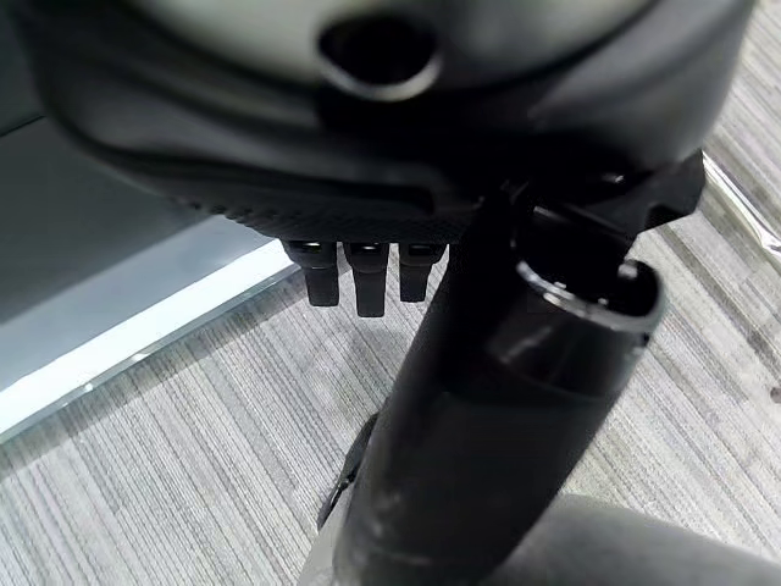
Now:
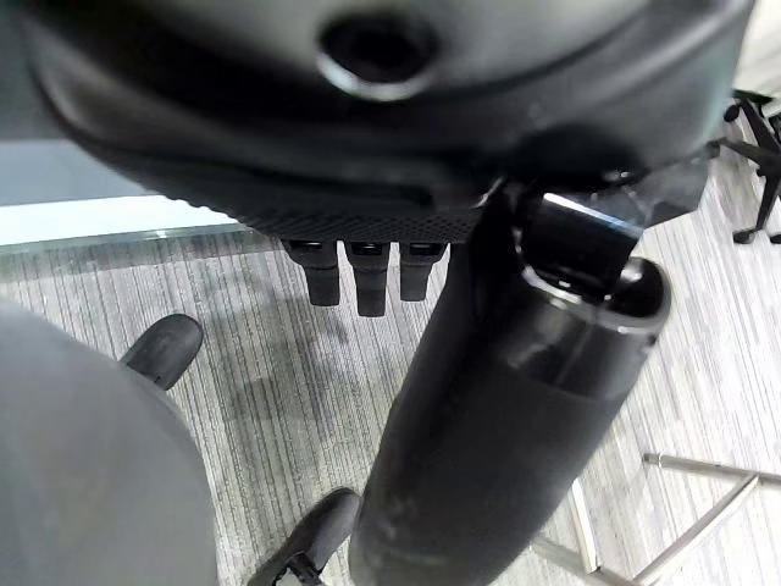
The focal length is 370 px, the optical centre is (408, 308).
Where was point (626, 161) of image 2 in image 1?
on the gripper
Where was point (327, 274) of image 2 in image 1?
on the gripper
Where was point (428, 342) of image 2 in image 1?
on the gripper
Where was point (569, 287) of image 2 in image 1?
on the gripper
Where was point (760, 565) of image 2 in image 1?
out of view
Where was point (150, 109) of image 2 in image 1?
on the gripper
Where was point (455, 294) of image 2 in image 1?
on the gripper
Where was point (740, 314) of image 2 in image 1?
out of view
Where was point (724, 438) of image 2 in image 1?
out of view
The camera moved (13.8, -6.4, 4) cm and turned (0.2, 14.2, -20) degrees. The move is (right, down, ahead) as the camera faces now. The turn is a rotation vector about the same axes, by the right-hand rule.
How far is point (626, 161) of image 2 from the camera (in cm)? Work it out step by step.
In image 1: it moves with the camera, so can't triangulate
Depth ≈ 5.7 cm
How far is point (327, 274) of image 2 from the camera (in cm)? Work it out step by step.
In image 1: it moves with the camera, so can't triangulate
Depth ≈ 15.0 cm
